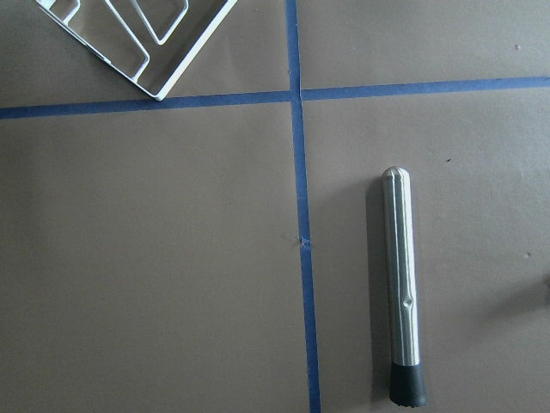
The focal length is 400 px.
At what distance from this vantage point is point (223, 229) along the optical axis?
0.36 meters

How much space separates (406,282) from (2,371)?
37.3cm

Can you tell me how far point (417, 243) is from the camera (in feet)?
1.21

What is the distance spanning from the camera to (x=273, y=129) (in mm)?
363

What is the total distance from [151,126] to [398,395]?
324mm

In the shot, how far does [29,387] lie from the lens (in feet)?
1.19

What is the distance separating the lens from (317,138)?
36.4 cm

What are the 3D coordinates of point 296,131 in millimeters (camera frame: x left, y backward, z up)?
(-19, -363, 71)

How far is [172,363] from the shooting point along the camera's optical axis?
1.197 feet

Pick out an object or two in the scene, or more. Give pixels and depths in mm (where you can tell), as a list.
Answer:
- white wire rack (130,44)
- steel muddler (401,285): 349 mm

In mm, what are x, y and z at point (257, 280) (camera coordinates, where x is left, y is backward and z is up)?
(17, -365, -66)

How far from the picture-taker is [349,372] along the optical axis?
1.211ft

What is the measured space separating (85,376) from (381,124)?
1.163ft

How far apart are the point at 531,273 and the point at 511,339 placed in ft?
0.21

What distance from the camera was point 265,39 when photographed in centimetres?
36.0
